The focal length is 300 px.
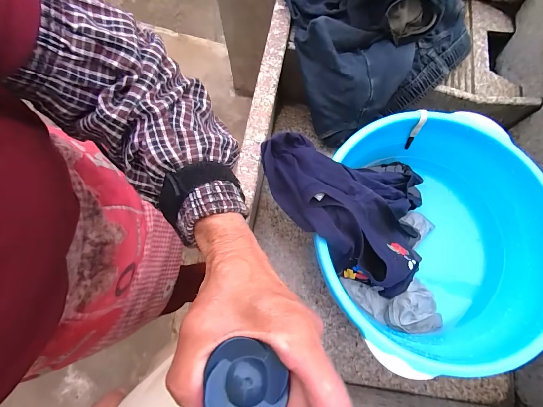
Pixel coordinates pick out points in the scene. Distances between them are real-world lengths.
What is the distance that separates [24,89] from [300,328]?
0.752 ft

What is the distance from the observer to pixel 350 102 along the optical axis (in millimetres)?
572

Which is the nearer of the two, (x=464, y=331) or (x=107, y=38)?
(x=107, y=38)

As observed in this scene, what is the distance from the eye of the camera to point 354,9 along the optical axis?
58.7cm

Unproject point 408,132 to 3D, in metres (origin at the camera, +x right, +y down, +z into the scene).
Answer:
(0.267, -0.138, 0.562)

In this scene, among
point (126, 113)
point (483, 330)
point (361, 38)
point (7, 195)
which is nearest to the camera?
point (7, 195)

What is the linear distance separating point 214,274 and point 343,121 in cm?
51.2

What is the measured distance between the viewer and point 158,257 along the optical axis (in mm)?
582

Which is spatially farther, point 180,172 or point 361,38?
point 361,38

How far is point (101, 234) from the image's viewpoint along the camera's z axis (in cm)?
35.0

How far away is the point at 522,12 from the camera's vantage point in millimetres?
706

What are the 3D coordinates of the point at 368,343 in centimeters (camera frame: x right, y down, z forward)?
(14.3, 20.3, 43.8)

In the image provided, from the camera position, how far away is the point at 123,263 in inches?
15.27

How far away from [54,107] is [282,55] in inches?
17.38

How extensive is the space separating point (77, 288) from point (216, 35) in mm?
2118

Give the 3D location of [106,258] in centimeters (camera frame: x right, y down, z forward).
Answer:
(-18.4, 6.1, 35.0)

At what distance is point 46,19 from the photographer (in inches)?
7.36

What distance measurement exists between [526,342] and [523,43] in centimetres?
67.9

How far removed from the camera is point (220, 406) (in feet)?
0.50

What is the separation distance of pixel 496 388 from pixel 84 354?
74.6 cm

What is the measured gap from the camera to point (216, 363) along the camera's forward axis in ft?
0.52

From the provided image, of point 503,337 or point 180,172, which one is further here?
point 503,337

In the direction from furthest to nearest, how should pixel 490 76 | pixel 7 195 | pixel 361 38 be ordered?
pixel 490 76 → pixel 361 38 → pixel 7 195
